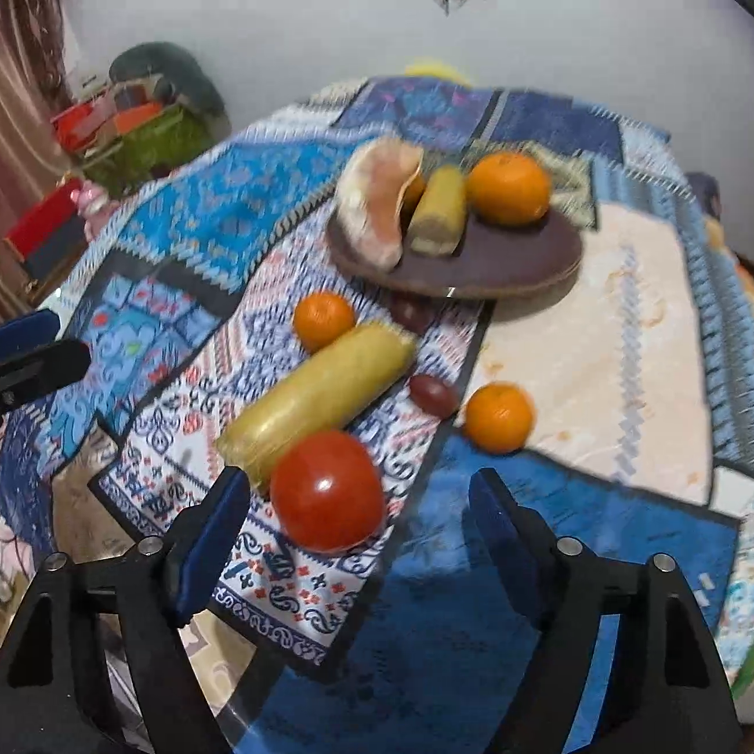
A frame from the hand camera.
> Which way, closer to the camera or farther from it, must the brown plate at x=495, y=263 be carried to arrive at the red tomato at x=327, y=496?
Closer.
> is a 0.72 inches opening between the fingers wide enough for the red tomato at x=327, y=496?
No.
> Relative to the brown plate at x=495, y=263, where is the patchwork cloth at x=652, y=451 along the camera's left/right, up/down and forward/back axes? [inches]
Right 2.6 inches, then down 4.6 inches, then back 3.0 inches.
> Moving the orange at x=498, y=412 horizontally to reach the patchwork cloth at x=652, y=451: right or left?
Right.
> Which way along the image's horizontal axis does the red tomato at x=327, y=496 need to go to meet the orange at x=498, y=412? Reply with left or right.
Right.
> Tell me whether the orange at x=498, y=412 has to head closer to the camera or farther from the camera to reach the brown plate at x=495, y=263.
Farther.
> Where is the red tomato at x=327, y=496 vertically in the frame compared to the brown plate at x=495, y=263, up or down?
Down.
